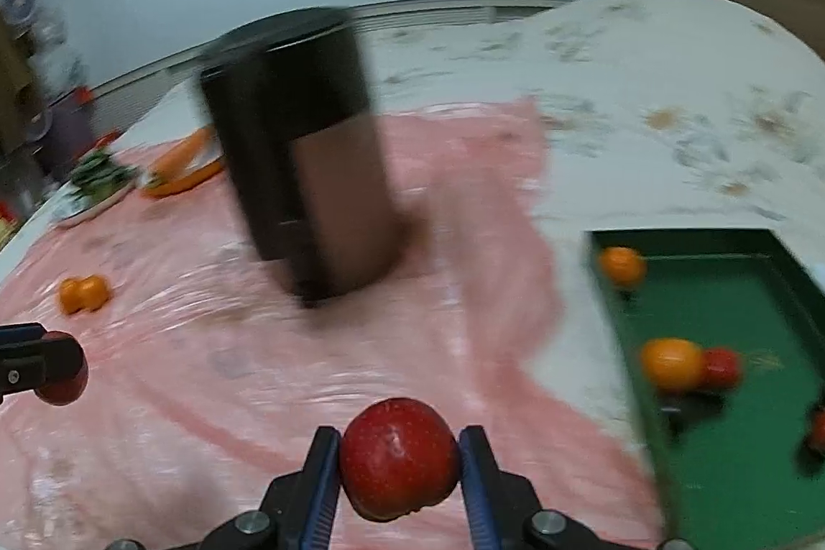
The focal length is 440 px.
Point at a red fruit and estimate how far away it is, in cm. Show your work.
Location: (397, 449)
Endpoints: (377, 402), (416, 511)
Size in the image = sqrt((416 - 377)^2 + (511 - 402)^2) = 116 px
Actual size: about 3.0 cm
Depth = focal length * actual size / size in the image = 440 * 3.0 / 116 = 11.4 cm
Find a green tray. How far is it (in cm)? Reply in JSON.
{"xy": [736, 488], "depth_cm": 20.0}
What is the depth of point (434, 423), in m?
0.11
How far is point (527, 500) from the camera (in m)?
0.08
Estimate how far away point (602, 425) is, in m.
0.25
